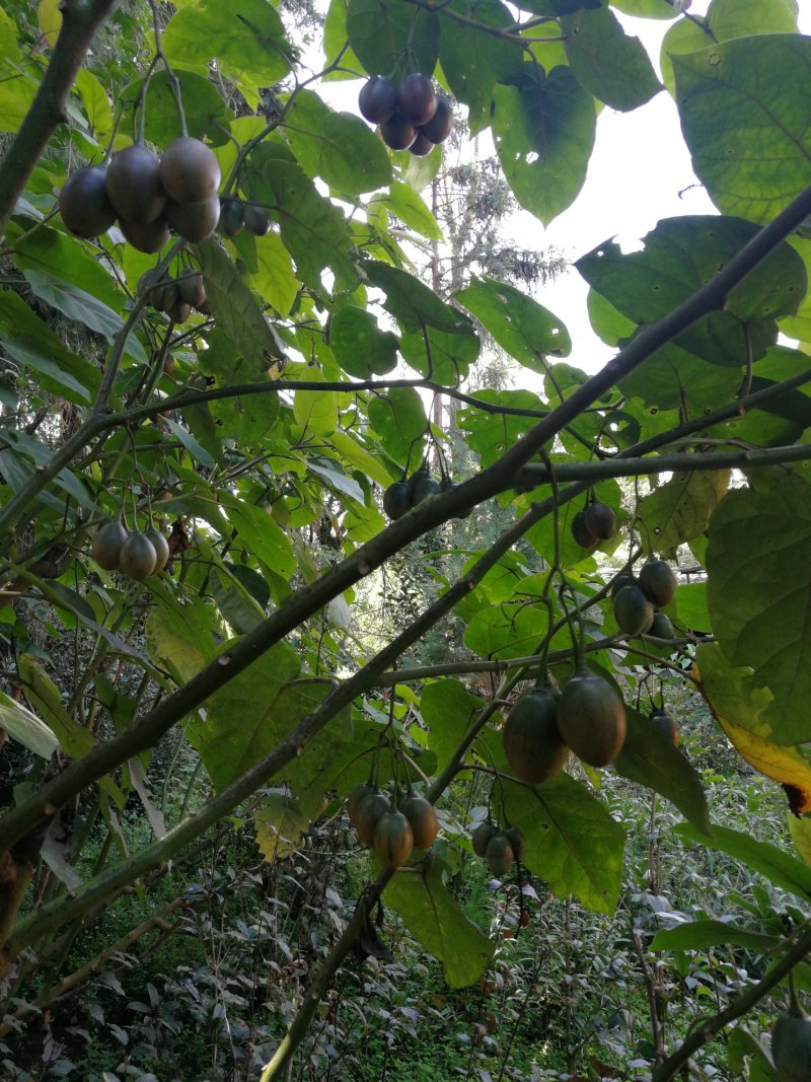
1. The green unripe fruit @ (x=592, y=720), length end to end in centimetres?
6.4
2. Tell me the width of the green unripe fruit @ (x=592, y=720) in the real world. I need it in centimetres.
4.5
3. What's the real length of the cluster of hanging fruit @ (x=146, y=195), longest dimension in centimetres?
11.8
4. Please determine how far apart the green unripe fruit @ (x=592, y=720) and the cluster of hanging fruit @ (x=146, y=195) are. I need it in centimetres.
49.2
